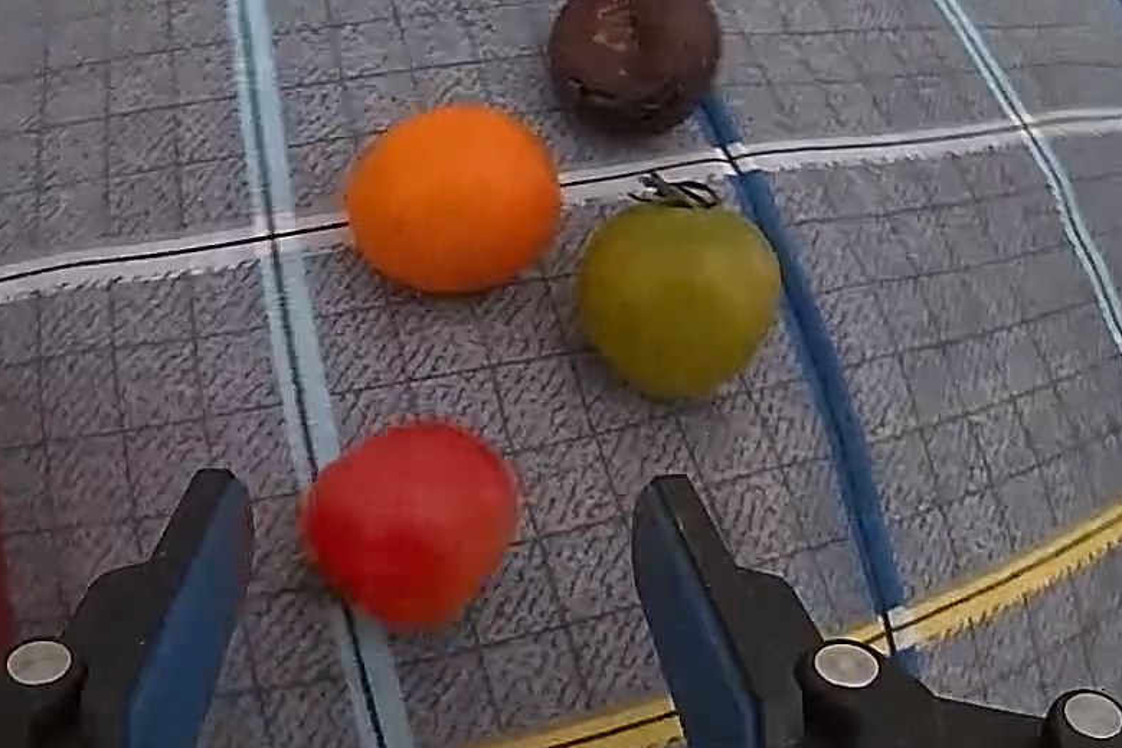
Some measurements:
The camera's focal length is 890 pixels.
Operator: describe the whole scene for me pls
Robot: An open two-finger gripper with blue inner pads is pointed at a gray cloth patterned with a thin dark grid and white, blue and yellow stripes. Red, orange, green and dark brown round produce-like items are spread out on it. The red one sits closest to the gap between the fingers.
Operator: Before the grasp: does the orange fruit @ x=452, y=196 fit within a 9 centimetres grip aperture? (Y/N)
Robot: Y
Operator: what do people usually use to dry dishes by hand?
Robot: A dish towel.
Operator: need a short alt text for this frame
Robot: A robot gripper hovers over several colorful round fruits on a gray checked cloth.
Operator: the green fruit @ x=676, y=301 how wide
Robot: 3.7 centimetres
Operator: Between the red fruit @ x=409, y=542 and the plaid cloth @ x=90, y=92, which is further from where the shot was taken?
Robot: the plaid cloth
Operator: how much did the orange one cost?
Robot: Can't tell the price from a photo.
